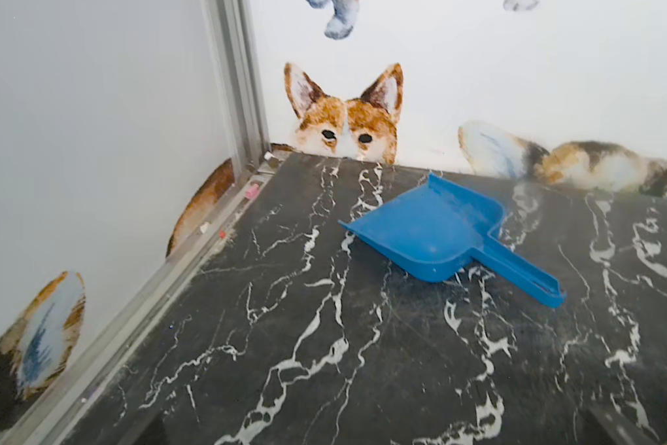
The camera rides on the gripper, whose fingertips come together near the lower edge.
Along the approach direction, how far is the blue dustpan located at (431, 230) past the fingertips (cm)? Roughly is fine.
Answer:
27 cm.
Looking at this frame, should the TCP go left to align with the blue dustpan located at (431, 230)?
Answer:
Nope.
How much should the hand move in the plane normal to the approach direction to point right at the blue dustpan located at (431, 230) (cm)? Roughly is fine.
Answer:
Right by 5 cm, down by 12 cm.
